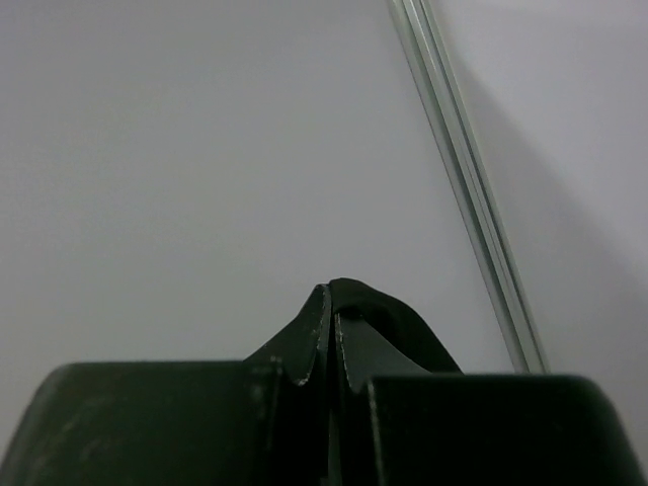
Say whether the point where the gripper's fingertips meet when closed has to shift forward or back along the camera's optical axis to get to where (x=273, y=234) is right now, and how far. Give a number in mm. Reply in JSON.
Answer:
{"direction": "forward", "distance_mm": 199}

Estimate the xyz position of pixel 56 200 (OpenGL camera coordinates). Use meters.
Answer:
(-0.186, 0.029, -0.267)

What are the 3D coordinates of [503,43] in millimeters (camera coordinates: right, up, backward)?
(172, 198, -386)

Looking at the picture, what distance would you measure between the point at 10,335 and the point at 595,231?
0.50m

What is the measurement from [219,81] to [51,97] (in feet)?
0.39

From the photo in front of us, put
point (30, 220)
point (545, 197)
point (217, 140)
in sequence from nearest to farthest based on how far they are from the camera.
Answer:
point (30, 220), point (217, 140), point (545, 197)

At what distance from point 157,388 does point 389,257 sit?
0.39 meters

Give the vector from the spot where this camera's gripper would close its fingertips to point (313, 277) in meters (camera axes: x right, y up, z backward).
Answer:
(-0.016, -0.013, -0.222)

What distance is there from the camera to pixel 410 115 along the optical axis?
1.438ft

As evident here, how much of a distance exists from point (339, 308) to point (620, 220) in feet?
1.24

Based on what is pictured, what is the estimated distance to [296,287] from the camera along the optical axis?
36.1 cm

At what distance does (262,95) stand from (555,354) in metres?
0.45

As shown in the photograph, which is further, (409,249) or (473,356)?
(473,356)

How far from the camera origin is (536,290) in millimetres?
468

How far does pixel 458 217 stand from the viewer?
46.7 cm

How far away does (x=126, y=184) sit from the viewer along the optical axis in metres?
0.29

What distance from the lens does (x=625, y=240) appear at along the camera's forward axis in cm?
37.7

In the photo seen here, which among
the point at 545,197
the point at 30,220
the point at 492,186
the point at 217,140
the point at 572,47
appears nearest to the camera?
the point at 30,220

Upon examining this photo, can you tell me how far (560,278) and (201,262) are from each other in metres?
0.38

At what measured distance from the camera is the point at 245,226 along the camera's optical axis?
0.33 m

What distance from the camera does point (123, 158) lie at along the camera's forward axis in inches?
11.21

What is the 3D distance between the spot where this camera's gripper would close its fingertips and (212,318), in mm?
202

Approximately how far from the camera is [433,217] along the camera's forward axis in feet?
1.48

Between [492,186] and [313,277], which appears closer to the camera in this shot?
[313,277]

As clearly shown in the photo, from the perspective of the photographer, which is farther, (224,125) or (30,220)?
(224,125)

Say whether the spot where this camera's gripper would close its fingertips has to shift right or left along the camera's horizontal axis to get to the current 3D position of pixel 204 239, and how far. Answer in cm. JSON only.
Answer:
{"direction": "left", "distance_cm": 10.1}

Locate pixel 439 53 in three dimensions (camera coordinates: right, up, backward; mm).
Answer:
(121, 209, -431)
